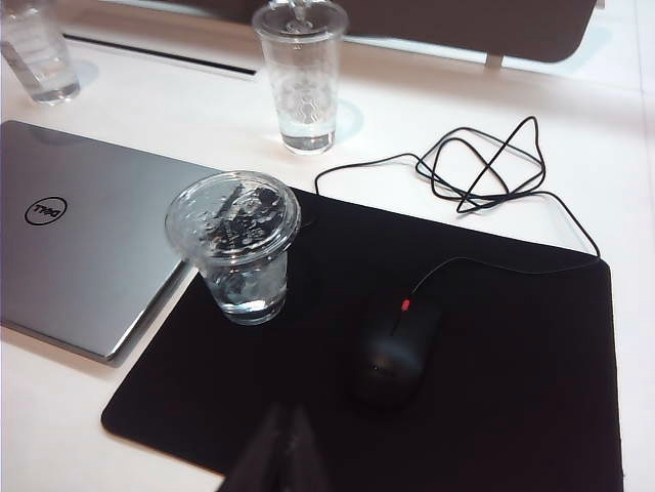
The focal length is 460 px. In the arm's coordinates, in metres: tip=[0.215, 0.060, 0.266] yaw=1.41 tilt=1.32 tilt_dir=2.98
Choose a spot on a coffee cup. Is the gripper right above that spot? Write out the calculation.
Coffee cup: pixel (237, 251)
Going straight down, the gripper lands: below the picture
Gap right in the picture ≈ -0.058 m
Gap up in the picture ≈ 0.177 m
Picture right, in the arm's axes = (cos(yaw), sin(yaw)) = (cos(1.41), sin(1.41)) = (0.160, 0.987)
Picture up, in the arm's axes = (-sin(yaw), cos(yaw)) = (-0.987, 0.160)
Move = gap right × picture right + gap up × picture up = -0.058 × (0.160, 0.987) + 0.177 × (-0.987, 0.160) = (-0.184, -0.029) m
Target = tip + move = (0.215, 0.060) + (-0.184, -0.029) = (0.031, 0.031) m
Distance to move = √((-0.184)² + (-0.029)²) = 0.186 m
Lined up (within 0.02 m)? 0.186 ≥ 0.02, so no
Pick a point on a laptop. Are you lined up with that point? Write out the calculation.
Laptop: pixel (83, 236)
Going straight down, the gripper lands: below the picture
Gap right in the picture ≈ -0.235 m
Gap up in the picture ≈ 0.274 m
Picture right, in the arm's axes = (cos(yaw), sin(yaw)) = (cos(1.41), sin(1.41)) = (0.160, 0.987)
Picture up, in the arm's axes = (-sin(yaw), cos(yaw)) = (-0.987, 0.160)
Move = gap right × picture right + gap up × picture up = -0.235 × (0.160, 0.987) + 0.274 × (-0.987, 0.160) = (-0.308, -0.188) m
Target = tip + move = (0.215, 0.060) + (-0.308, -0.188) = (-0.093, -0.128) m
Distance to move = √((-0.308)² + (-0.188)²) = 0.361 m
Lined up (within 0.02 m)? 0.361 ≥ 0.02, so no
